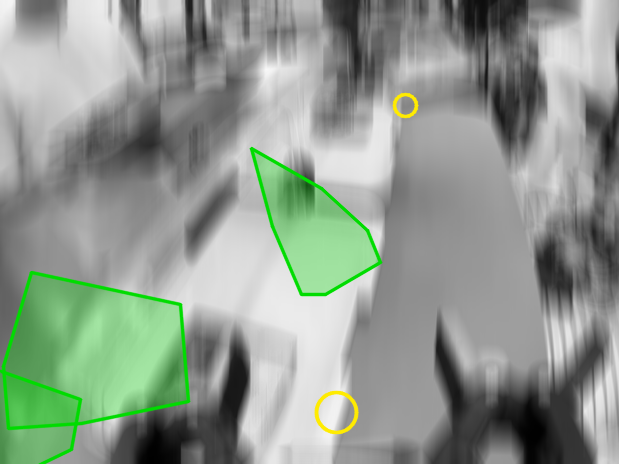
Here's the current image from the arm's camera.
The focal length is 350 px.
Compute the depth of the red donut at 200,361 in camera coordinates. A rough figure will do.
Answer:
About 37 cm
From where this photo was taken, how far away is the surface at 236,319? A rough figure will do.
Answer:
About 45 cm
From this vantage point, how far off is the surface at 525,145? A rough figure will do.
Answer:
About 215 cm
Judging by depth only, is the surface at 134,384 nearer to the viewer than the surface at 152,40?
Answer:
Yes
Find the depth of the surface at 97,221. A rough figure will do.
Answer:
About 65 cm
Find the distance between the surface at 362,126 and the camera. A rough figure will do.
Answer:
About 76 cm
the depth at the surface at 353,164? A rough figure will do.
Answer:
About 68 cm
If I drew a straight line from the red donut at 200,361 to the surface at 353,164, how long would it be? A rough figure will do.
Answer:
About 47 cm
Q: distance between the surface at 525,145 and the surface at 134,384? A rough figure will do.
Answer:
About 266 cm
